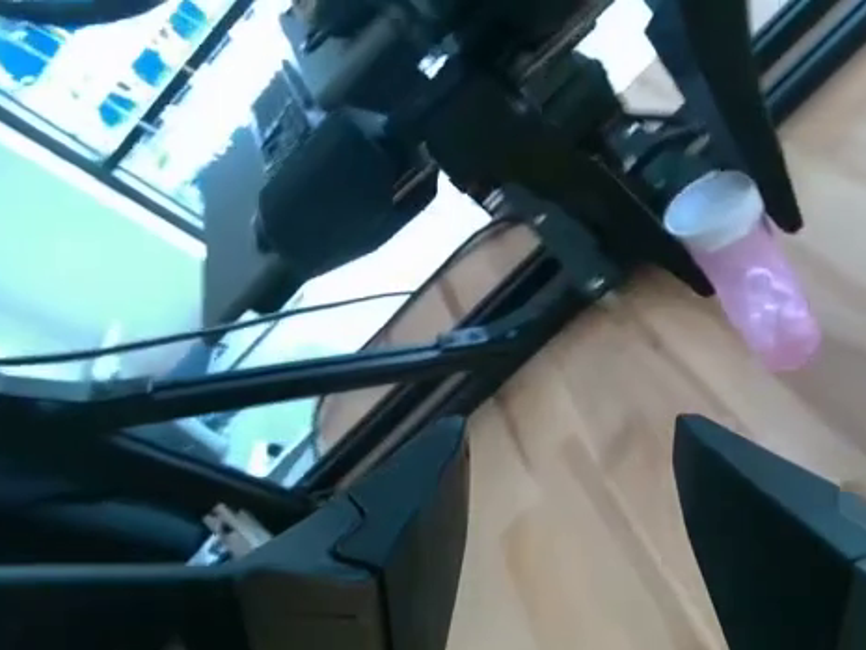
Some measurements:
- what sideways move puts the gripper in line with the white cap at <716, 209>? Answer in a sentence.
- The lateral shift required before the jaws line up with the white cap at <716, 209> is 4.5 cm to the right.
- How far does the arm still need to advance before the fingertips are even with the white cap at <716, 209>? Answer in a sentence.
- To be level with the white cap at <716, 209>, the gripper must still advance 8.1 cm.
